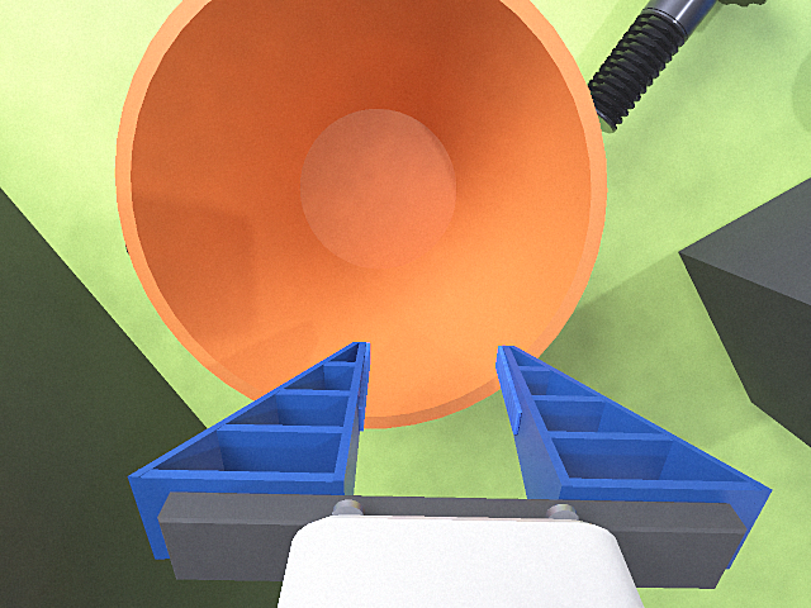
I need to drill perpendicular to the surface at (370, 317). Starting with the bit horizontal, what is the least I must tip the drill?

around 26 degrees

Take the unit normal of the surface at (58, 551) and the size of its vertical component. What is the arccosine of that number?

around 90 degrees

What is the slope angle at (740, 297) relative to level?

around 90 degrees

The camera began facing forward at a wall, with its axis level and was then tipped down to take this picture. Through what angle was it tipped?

around 72 degrees

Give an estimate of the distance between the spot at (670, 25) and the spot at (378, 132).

around 11.2 centimeters

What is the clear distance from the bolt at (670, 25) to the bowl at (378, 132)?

around 2.9 centimeters

